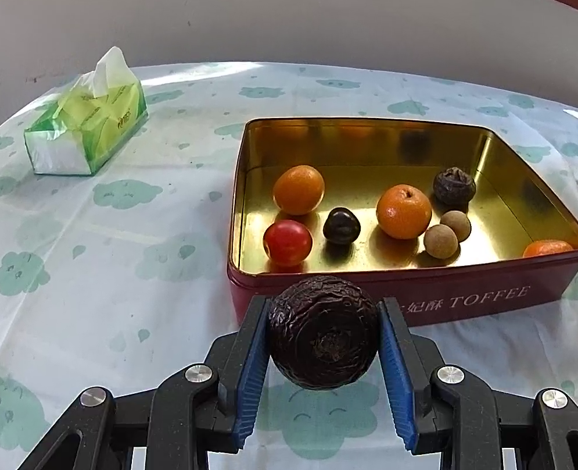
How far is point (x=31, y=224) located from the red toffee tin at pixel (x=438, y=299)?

It comes to 32.7 centimetres.

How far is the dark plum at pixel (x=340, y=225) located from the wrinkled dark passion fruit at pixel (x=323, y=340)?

It comes to 14.1 centimetres.

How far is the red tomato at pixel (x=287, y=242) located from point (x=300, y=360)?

It comes to 12.1 centimetres.

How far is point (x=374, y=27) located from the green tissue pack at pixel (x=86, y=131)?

It comes to 57.0 centimetres.

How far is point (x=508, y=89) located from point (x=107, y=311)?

It comes to 81.7 centimetres.

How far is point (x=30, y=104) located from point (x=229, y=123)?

It comes to 42.5 centimetres.

